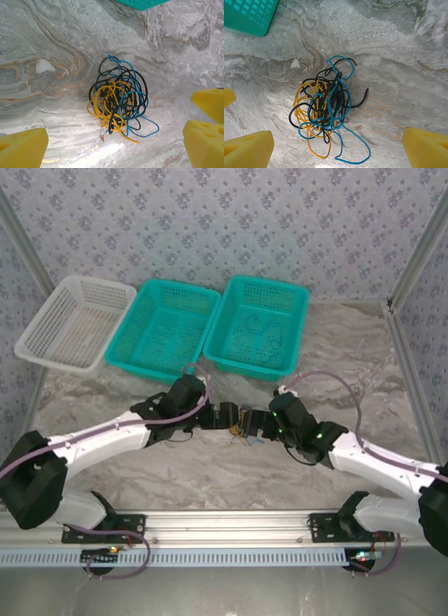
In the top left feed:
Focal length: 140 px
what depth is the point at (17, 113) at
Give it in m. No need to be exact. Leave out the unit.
0.15
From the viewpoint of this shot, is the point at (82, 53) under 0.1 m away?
no
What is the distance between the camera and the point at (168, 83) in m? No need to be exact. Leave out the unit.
0.28
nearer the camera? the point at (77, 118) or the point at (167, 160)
point at (77, 118)
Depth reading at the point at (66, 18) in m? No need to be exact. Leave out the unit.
0.19
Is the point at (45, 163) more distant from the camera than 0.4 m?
no
